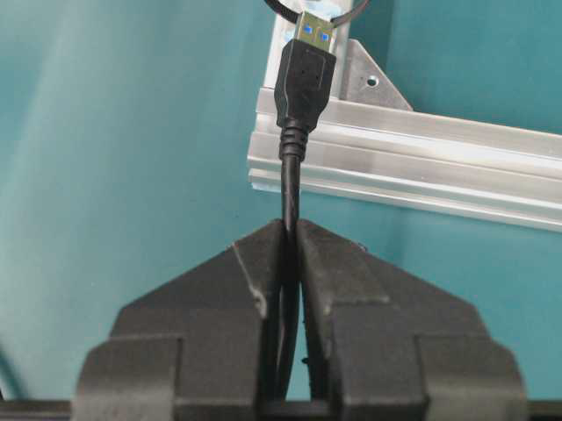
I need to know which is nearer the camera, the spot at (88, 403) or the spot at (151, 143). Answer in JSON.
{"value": "spot at (88, 403)"}
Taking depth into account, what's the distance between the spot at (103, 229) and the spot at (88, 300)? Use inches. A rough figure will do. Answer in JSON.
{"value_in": 1}
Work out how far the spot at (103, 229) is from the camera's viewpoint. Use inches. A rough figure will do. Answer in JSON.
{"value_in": 9}
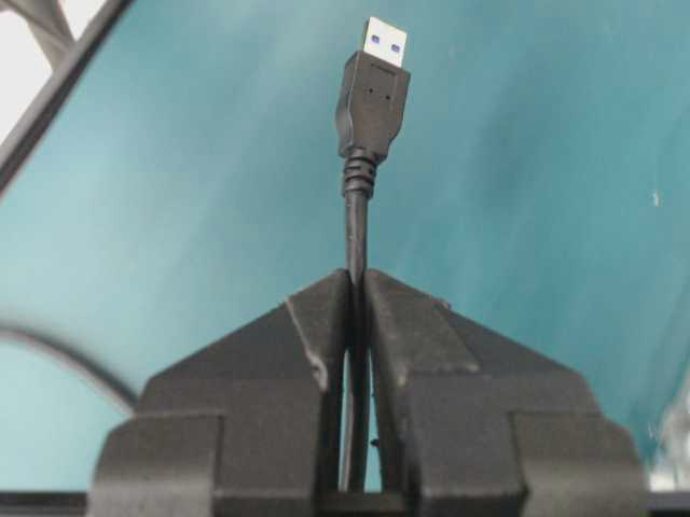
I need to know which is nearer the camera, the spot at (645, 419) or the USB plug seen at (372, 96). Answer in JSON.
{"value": "USB plug seen at (372, 96)"}
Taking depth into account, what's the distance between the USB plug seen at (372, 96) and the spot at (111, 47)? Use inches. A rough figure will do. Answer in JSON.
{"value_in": 6}
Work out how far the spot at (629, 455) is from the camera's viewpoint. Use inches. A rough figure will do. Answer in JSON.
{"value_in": 3}
